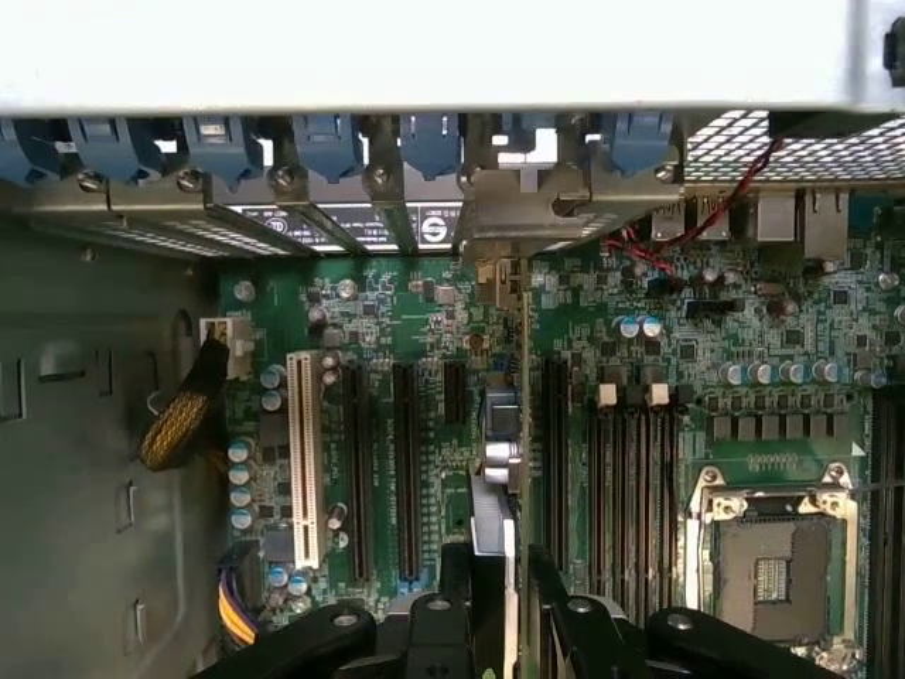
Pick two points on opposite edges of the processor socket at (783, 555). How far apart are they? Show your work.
Physical size ≈ 7.7 cm
Opposite edges: (685, 555), (857, 555)
Apparent size = 857 - 685 = 172 px
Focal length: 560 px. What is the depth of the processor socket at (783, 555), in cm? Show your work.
Depth = focal length × physical size / apparent size = 560 × 7.7 / 172 = 25.1 cm
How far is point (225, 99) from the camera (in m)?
0.08
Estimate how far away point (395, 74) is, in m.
0.08
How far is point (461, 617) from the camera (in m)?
0.09
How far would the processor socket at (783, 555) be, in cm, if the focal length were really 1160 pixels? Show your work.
Depth = focal length × physical size / apparent size = 1160 × 7.7 / 172 = 51.9 cm
